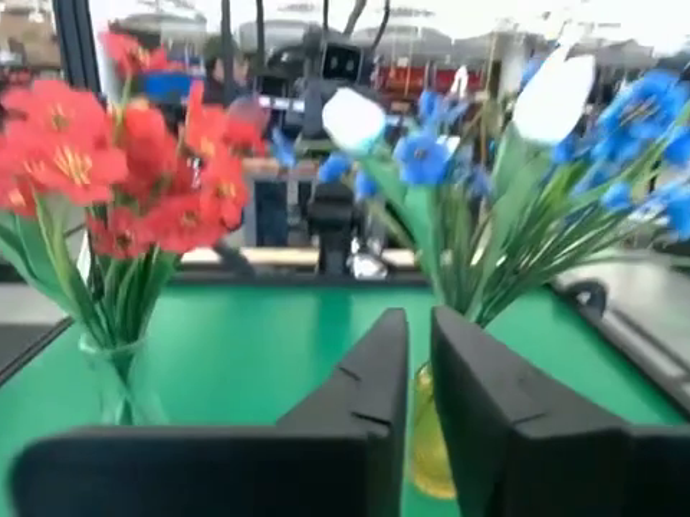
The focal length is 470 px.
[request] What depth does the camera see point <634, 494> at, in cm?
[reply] In camera coordinates, point <634, 494> has a depth of 3.7 cm.
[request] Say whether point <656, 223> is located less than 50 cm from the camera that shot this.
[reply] Yes
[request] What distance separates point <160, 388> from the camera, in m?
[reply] From the lens, point <160, 388> is about 0.503 m away.
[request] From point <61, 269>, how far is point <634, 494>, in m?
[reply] Taking depth into account, point <61, 269> and point <634, 494> are 0.298 m apart.
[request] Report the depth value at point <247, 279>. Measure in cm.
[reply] In camera coordinates, point <247, 279> has a depth of 77.2 cm.
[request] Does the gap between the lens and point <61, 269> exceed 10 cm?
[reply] Yes
